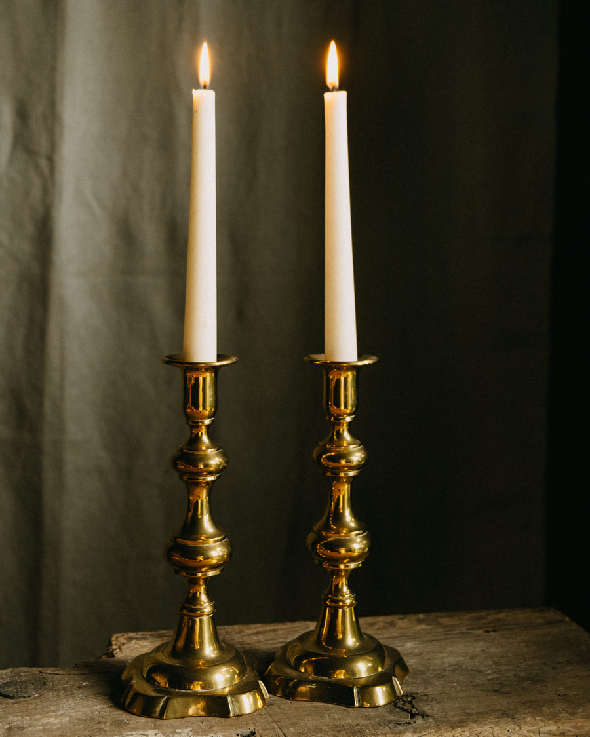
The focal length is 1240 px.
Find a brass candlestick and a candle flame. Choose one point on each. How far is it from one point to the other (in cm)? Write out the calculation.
Brass candlestick: at (195, 559), depth ≈ 86.8 cm
Candle flame: at (332, 68), depth ≈ 91.2 cm
Gap across the image ≈ 36.7 cm
Depth gap = 91.2 − 86.8 = 4.4 cm
Straight-line distance = √(gap across the image² + depth gap²) = √(36.7² + 4.4²) = 37.0 cm
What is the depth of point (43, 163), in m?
1.178
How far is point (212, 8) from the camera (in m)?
1.194
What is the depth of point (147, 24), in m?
1.183
